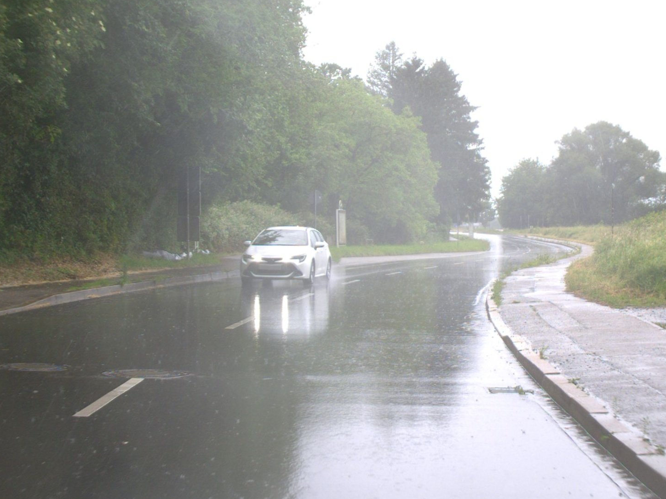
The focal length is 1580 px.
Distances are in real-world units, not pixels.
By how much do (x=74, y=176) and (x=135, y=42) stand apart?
15.0 ft

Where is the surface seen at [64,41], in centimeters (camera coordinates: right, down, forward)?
(-478, -368, 2804)

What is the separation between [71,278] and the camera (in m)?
34.2

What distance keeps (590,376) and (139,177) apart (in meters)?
27.7

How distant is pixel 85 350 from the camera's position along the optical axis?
125 feet

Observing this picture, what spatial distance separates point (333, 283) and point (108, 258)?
5684 millimetres

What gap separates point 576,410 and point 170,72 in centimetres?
2497

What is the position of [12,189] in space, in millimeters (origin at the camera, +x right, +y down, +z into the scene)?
(-6604, -1225, 32455)

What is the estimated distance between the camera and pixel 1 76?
2720cm

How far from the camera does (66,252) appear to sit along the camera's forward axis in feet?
118

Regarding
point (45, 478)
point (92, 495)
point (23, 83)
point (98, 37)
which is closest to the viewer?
point (92, 495)

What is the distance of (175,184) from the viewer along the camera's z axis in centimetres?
4734

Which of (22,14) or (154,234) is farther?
(154,234)

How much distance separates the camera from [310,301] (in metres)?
38.7

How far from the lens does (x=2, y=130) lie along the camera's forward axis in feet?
95.9

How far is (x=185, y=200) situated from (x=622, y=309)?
82.7 feet

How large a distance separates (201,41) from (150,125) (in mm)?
2515

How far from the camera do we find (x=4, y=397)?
30.9m

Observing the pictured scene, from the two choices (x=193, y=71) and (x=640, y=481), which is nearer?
(x=640, y=481)

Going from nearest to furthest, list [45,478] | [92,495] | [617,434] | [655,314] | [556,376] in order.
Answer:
1. [92,495]
2. [45,478]
3. [617,434]
4. [556,376]
5. [655,314]

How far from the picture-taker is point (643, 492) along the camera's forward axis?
30.1 ft

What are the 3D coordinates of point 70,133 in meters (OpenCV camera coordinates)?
(-5.41, -2.38, 32.44)
